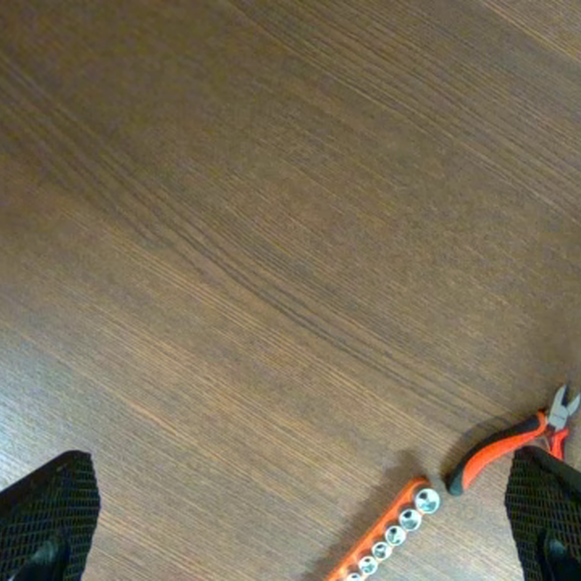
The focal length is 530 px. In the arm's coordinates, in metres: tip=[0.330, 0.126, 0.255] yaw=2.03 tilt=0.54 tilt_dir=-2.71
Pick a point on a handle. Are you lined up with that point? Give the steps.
Handle: pixel (468, 470)
Spot straight below the gripper: (297, 372)
Offset right in the image ≈ 0.117 m
Offset up in the image ≈ -0.063 m
Image right, in the arm's axes = (cos(yaw), sin(yaw)) = (cos(2.03), sin(2.03)) = (-0.443, 0.896)
Image up, in the arm's axes = (-sin(yaw), cos(yaw)) = (-0.896, -0.443)
Move = offset right · image right + offset up · image up = 0.117 · (-0.443, 0.896) + (-0.063) · (-0.896, -0.443) = (0.005, 0.133) m
Target = tip + move = (0.330, 0.126) + (0.005, 0.133) = (0.335, 0.259) m
Distance to move = √(0.005² + 0.133²) = 0.133 m
Lined up (within 0.02 m)? 0.133 ≥ 0.02, so no
